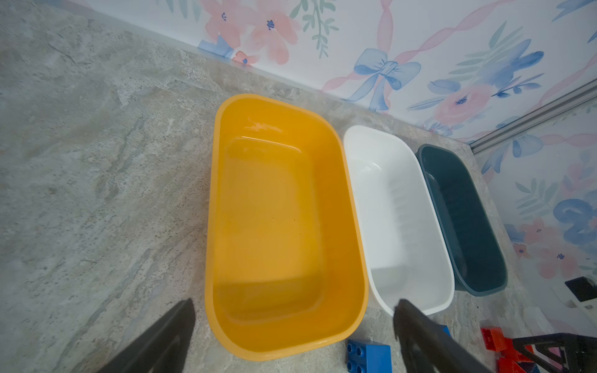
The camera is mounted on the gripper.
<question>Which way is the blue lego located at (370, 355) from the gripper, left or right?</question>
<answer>right</answer>
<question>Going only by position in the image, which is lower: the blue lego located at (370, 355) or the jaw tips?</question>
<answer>the blue lego located at (370, 355)</answer>
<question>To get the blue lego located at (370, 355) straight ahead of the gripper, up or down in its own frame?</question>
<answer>down</answer>
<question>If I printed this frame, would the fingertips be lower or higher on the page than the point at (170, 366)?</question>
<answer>higher</answer>
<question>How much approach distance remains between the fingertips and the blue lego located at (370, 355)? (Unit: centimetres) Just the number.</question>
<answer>7.1</answer>
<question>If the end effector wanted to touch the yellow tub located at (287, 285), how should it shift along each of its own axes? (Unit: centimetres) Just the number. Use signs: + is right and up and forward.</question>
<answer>[-0.6, -11.7, 11.4]</answer>
